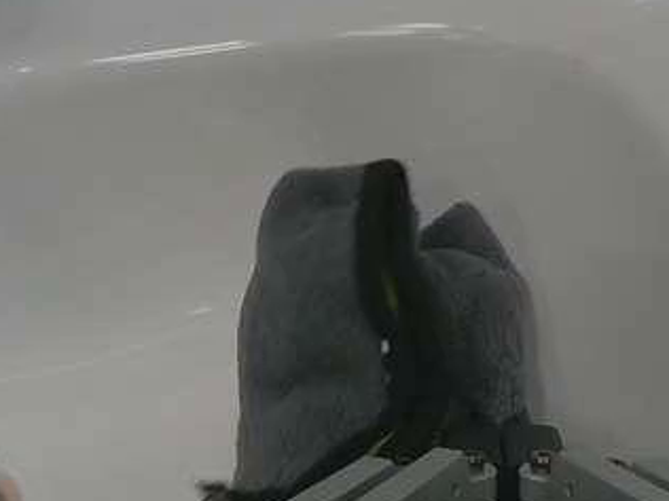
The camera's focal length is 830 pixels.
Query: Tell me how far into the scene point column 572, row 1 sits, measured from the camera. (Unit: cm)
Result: 27 cm
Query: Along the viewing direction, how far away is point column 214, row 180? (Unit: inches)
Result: 12 in
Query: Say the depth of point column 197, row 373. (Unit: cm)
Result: 33 cm
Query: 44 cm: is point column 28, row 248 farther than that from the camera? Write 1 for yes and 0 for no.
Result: 0
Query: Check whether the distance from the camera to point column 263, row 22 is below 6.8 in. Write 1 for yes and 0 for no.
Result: 0
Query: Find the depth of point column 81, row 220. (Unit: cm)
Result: 32 cm
